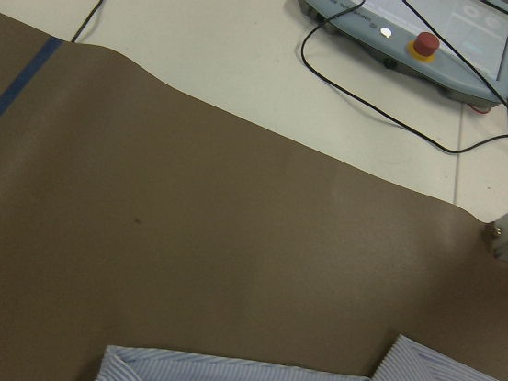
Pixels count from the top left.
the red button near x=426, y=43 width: 3 cm.
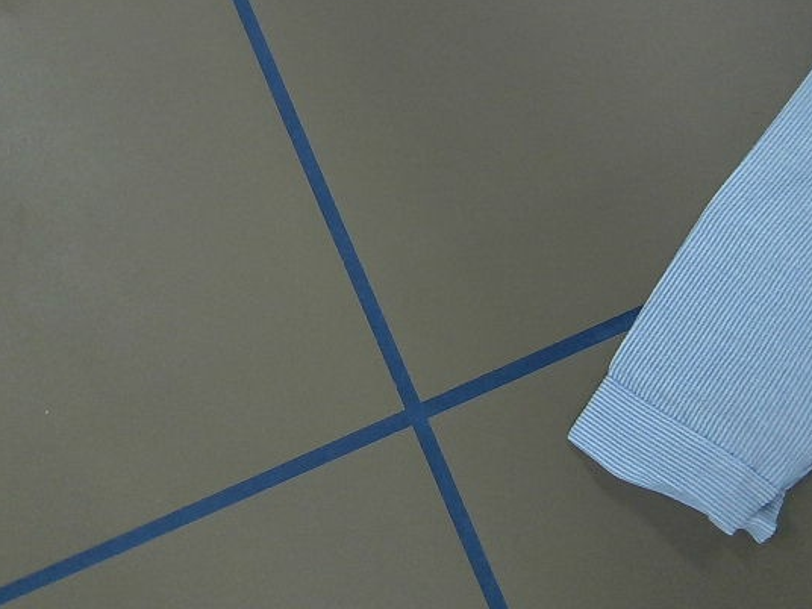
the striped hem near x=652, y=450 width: 4 cm.
